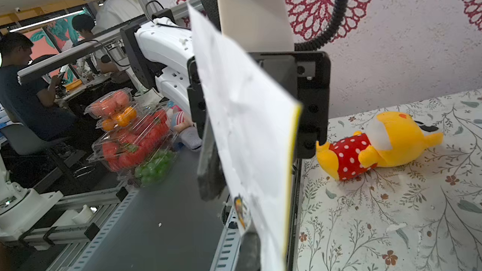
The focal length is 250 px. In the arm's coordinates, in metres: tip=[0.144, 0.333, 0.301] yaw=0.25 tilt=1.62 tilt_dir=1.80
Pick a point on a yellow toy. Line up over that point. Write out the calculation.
Yellow toy: pixel (379, 142)
Going straight down, the gripper lands: below the picture
Gap right in the picture ≈ 0.141 m
Gap up in the picture ≈ 0.309 m
Picture right, in the arm's axes = (cos(yaw), sin(yaw)) = (cos(0.25), sin(0.25)) = (0.969, 0.247)
Picture up, in the arm's axes = (-sin(yaw), cos(yaw)) = (-0.247, 0.969)
Move = gap right × picture right + gap up × picture up = 0.141 × (0.969, 0.247) + 0.309 × (-0.247, 0.969) = (0.060, 0.334) m
New position = tip + move = (0.144, 0.333) + (0.060, 0.334) = (0.204, 0.667) m
Length of the move = √(0.060² + 0.334²) = 0.339 m
Lined up before the move (within 0.02 m)? 0.339 ≥ 0.02, so no
